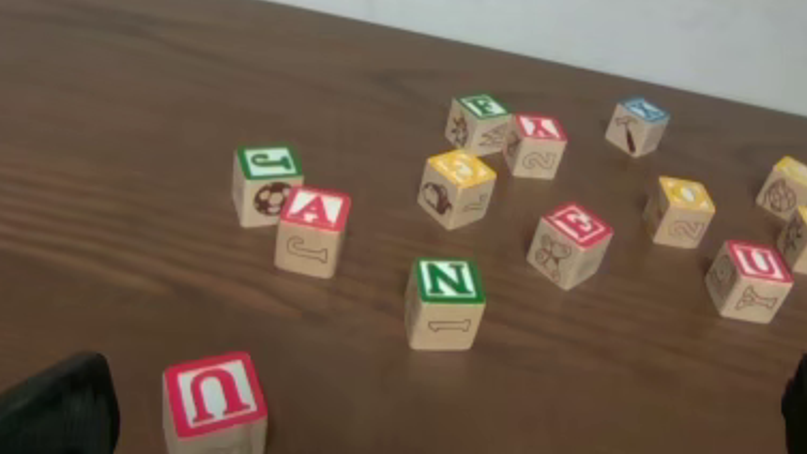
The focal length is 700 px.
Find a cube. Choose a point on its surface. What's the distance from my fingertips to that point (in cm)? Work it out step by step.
Where the fingertips would meet: at (437, 392), depth: about 9.5 cm
Cube: at (212, 395), depth: about 23.9 cm
Forward = object depth - fingertip depth = 23.9 - 9.5 = 14.4 cm
Right of the fingertips: about -7.9 cm
Down from the fingertips: about 5.2 cm
Straight-line distance = sqrt(forward^2 + right^2 + down^2) = sqrt(14.4^2 + (-7.9)^2 + 5.2^2) = 17.2 cm
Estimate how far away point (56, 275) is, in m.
0.306
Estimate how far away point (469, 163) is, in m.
0.398
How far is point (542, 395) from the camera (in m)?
0.307
